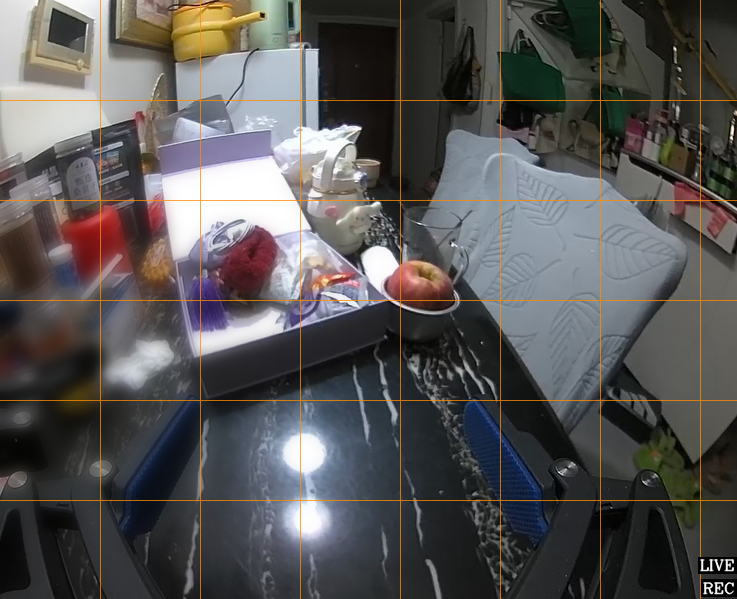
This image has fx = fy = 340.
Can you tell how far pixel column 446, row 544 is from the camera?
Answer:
approximately 0.21 meters
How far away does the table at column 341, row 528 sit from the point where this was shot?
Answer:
approximately 0.22 meters
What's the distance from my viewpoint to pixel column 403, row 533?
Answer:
approximately 0.22 meters
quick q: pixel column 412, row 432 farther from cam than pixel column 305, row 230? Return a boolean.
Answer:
false
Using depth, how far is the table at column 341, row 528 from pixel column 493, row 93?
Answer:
approximately 2.18 meters
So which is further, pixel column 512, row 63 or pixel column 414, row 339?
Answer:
pixel column 512, row 63
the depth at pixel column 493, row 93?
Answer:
approximately 1.67 meters
